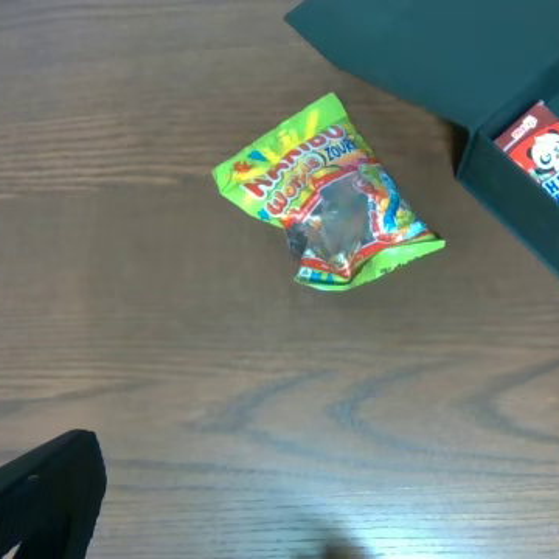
(1) How far would the fingers have to move in a straight line to touch the Meiji panda packet at column 538, row 142?
Solution: It's 374 mm.
